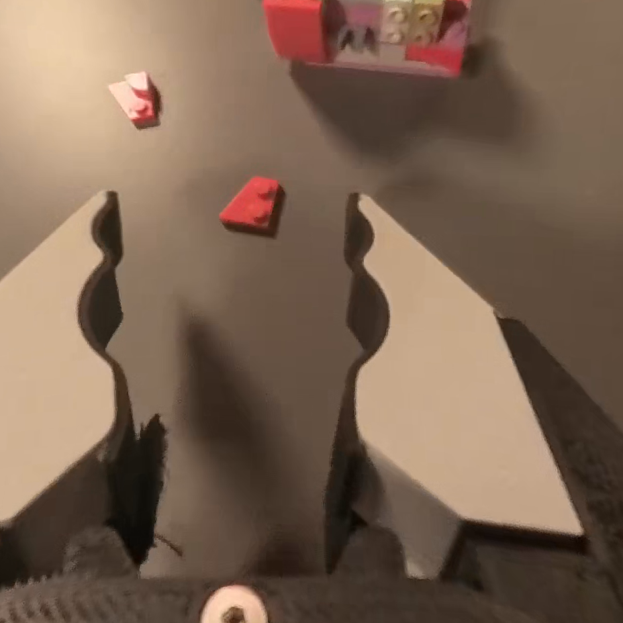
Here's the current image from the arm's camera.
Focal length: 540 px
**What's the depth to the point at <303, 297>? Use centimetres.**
15.8

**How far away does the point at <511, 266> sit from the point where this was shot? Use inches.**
6.2

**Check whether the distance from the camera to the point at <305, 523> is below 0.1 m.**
Nope.

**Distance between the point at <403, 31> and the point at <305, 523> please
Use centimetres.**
13.8

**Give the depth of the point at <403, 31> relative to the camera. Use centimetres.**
15.3

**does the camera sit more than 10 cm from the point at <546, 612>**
Nope.

